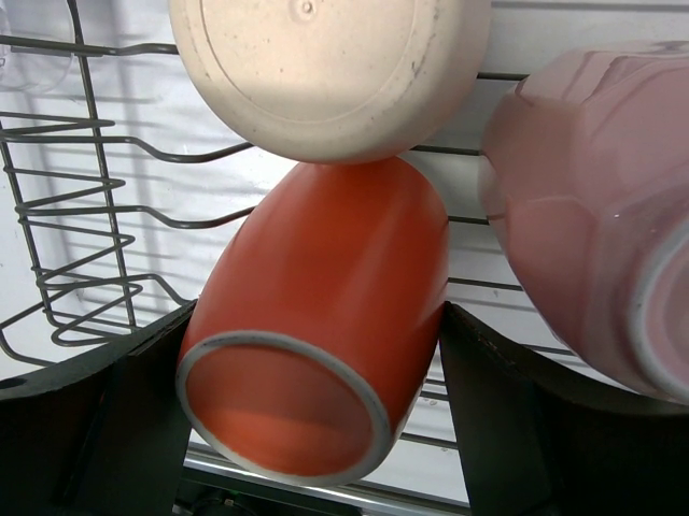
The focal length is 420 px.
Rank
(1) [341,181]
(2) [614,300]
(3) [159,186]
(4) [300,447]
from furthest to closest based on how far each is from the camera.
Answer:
(3) [159,186] → (1) [341,181] → (4) [300,447] → (2) [614,300]

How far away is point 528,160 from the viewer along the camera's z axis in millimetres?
106

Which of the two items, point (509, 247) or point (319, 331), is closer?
point (319, 331)

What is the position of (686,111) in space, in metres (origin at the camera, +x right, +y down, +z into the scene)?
(0.059, -0.026, 0.072)

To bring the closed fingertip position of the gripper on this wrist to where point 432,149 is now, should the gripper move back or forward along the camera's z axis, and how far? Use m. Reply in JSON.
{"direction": "forward", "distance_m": 0.051}

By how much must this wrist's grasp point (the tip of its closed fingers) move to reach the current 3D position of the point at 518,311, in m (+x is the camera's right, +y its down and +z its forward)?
(0.099, 0.009, 0.074)

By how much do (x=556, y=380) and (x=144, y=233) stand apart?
242 millimetres

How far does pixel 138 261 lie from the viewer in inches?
10.47

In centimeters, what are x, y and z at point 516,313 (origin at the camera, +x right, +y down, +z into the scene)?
(9.3, 2.8, 22.4)

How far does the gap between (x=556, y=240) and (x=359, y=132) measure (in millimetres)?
47

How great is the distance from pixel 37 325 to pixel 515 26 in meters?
0.360

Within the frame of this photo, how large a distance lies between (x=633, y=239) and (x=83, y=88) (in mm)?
264

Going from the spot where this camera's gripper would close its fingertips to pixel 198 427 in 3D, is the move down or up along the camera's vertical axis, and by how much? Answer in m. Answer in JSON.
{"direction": "down", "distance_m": 0.024}

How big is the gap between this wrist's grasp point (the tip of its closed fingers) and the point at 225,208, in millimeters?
118

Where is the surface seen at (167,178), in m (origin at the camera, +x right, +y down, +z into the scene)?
(-0.100, -0.047, 0.239)

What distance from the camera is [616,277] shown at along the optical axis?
7.4cm

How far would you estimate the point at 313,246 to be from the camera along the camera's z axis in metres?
0.100

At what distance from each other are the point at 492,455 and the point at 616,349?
0.119 ft

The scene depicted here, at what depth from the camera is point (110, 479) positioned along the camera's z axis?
0.083m

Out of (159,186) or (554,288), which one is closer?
(554,288)

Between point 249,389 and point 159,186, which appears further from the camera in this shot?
point 159,186

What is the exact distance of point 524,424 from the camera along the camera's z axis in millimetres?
78

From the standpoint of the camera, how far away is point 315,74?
0.074m

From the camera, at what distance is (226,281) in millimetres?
101

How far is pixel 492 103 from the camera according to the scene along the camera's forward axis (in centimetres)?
18.8

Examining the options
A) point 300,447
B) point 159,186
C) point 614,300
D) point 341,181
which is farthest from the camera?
point 159,186
